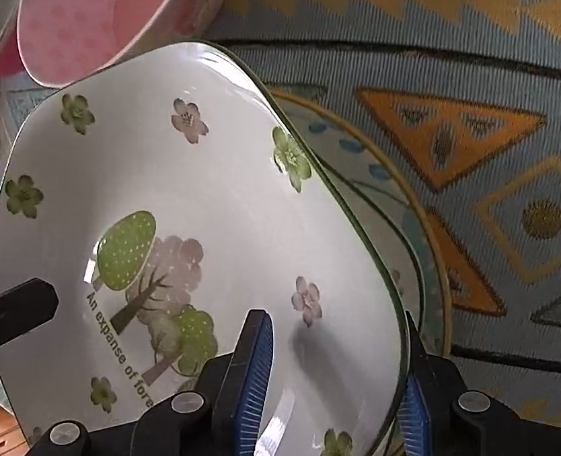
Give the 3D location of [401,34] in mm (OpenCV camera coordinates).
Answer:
(53, -85, 164)

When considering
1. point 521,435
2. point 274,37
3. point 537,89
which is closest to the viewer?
point 521,435

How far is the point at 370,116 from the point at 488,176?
0.188ft

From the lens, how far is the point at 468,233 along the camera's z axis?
6.40 inches

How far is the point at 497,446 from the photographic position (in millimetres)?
60

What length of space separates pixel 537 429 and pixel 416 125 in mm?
133

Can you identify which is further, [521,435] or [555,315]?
[555,315]

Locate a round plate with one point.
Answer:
[385, 171]

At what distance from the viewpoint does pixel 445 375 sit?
0.086 m

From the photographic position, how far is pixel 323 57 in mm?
180

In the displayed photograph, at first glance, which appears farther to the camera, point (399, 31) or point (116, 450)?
point (399, 31)

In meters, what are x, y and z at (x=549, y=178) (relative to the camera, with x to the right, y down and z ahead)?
(0.109, -0.019, 0.143)

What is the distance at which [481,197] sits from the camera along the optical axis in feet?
0.519

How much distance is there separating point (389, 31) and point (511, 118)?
6.6 centimetres

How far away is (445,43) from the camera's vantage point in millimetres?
156

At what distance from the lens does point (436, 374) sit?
87mm

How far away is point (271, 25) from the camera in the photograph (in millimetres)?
190

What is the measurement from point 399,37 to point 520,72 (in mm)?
56
